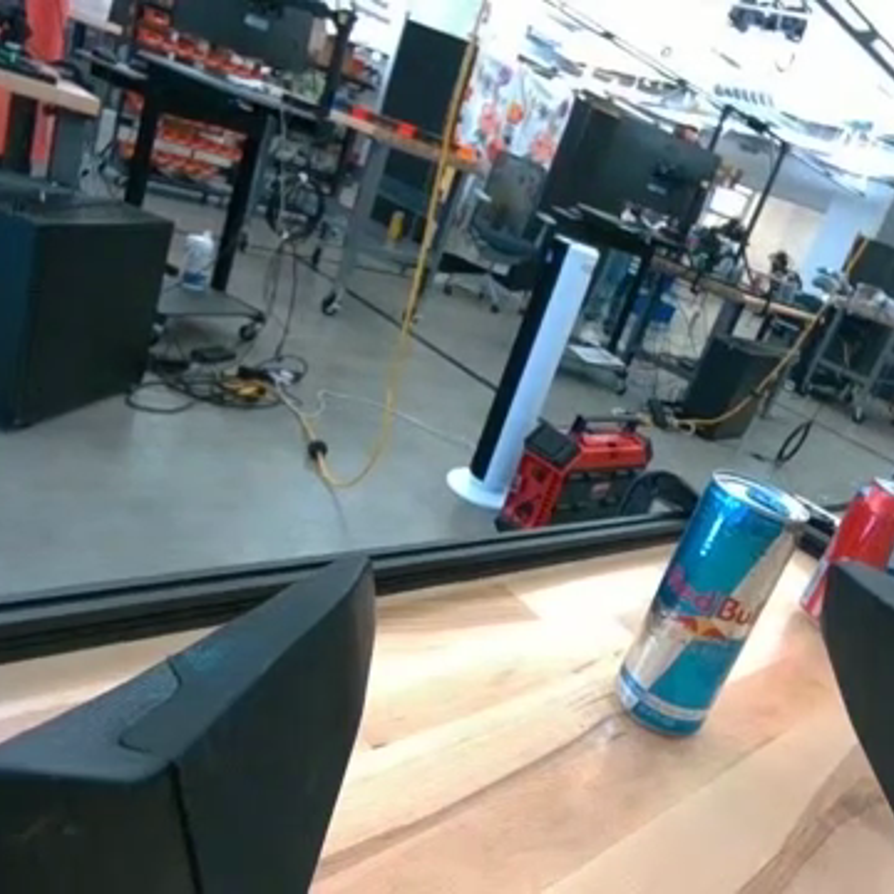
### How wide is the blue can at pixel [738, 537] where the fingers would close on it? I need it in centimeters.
4.8 centimeters

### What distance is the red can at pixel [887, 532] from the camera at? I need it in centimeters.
57.5 centimeters

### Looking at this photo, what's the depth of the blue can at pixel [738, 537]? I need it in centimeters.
38.3 centimeters

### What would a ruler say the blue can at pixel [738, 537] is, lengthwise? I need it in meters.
0.136 meters

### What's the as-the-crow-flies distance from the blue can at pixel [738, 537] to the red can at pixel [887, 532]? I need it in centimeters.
24.9 centimeters

